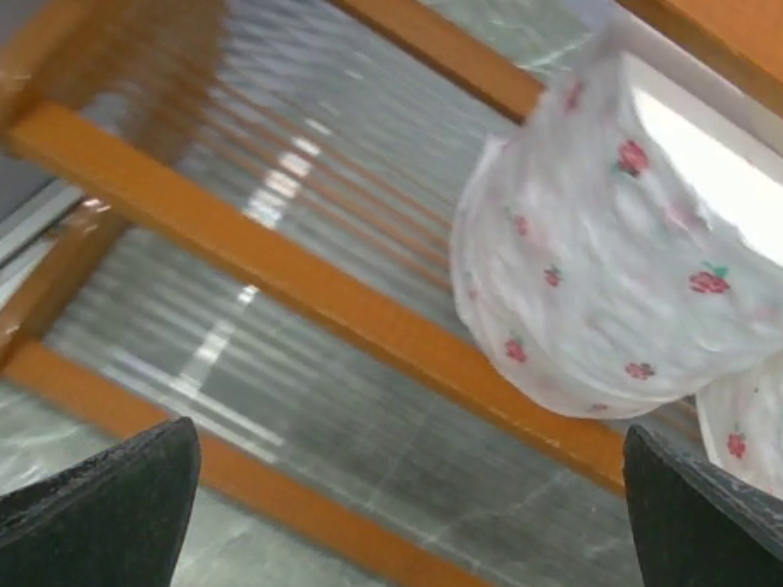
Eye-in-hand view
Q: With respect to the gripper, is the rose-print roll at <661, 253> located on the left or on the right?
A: right
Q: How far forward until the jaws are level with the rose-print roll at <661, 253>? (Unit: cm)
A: 5.5
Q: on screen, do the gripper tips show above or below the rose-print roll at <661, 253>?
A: below
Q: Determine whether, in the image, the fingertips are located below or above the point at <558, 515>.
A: above
